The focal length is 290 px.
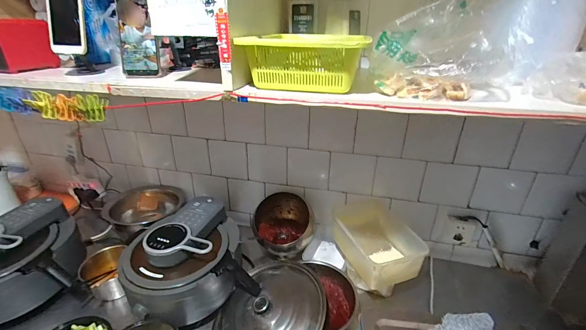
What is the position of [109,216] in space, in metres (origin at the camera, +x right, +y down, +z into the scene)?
(-0.659, 0.185, 1.031)

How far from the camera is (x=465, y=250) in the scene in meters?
1.043

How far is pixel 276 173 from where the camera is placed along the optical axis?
1.076 meters

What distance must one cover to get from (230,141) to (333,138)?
37.8 centimetres

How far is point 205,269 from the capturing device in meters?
0.758

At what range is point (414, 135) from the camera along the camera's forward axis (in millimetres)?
910

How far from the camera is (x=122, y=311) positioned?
2.971 ft

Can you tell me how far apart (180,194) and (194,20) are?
2.780ft

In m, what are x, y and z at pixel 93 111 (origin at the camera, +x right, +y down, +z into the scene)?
(-0.423, -0.114, 0.611)

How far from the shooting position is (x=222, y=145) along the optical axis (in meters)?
1.080

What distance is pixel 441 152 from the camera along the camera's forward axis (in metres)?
0.922

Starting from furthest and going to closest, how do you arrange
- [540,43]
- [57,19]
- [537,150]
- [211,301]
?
[537,150]
[211,301]
[57,19]
[540,43]

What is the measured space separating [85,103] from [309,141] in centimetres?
63.2

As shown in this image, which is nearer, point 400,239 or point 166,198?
point 400,239

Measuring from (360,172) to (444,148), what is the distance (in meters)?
0.273

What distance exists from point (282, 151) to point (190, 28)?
1.919ft

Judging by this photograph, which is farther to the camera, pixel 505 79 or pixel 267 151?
pixel 267 151

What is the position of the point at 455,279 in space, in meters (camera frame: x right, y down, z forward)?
(0.541, 0.380, 0.959)

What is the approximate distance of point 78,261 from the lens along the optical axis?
899 mm

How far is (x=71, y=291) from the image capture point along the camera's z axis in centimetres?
84.1

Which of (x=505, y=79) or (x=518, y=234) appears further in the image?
(x=518, y=234)

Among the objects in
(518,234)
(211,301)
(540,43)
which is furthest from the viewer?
(518,234)

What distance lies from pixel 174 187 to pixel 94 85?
26.26 inches
